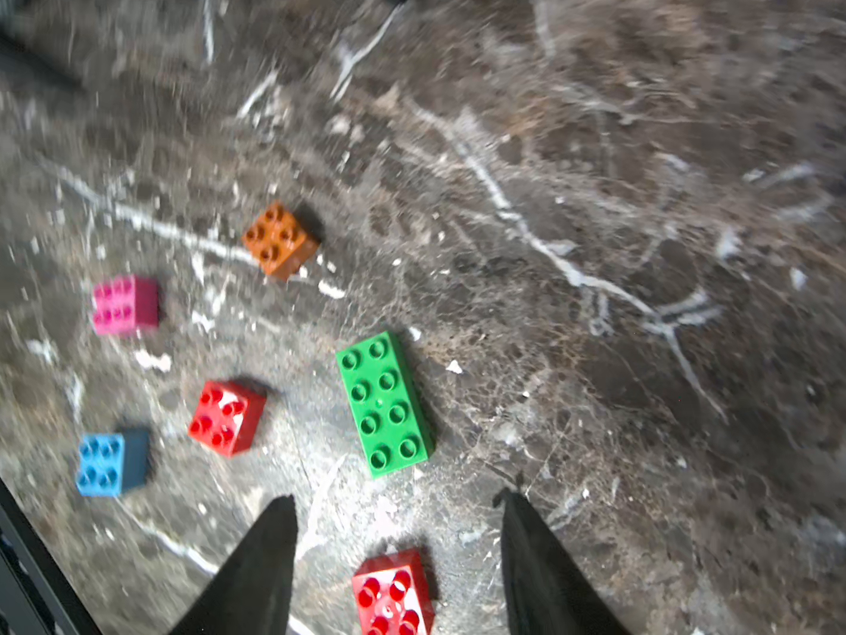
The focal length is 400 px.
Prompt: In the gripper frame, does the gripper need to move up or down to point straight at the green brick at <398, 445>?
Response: down

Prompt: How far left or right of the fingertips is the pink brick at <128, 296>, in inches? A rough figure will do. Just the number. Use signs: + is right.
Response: -7

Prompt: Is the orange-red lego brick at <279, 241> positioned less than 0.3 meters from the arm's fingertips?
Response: Yes.

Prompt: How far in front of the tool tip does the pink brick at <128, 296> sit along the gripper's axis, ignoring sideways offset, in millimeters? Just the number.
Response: 169

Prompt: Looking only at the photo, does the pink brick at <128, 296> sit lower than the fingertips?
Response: No.

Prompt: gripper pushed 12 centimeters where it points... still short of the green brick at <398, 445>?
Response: No.

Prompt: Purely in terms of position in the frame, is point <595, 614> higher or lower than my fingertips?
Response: Lower.

